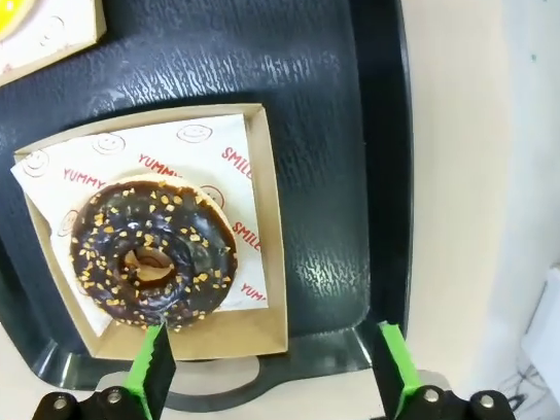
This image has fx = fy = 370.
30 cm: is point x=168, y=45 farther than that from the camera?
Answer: no
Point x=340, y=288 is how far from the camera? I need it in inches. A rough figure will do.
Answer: around 10 in
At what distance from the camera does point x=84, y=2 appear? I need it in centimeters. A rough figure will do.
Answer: around 15 cm
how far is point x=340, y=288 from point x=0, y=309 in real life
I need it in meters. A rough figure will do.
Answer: around 0.25 m
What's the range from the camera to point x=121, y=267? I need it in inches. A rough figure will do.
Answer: around 7 in
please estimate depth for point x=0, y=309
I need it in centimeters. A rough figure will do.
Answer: around 21 cm
